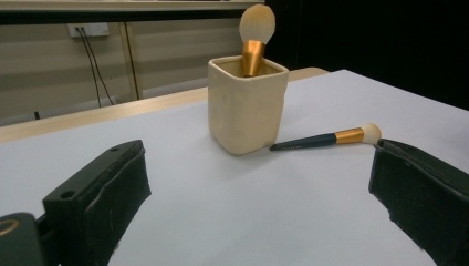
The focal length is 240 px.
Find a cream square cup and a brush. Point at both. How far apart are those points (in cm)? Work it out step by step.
Cream square cup: pixel (245, 98), depth ≈ 26.7 cm
Brush: pixel (365, 134), depth ≈ 35.2 cm
Offset across the image ≈ 18.6 cm
Depth offset = 35.2 - 26.7 = 8.5 cm
Total distance = √(offset across the image² + depth offset²) = √(18.6² + 8.5²) = 20.5 cm
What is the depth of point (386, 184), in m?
0.085
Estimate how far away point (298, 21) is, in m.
1.424
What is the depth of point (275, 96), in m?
0.291
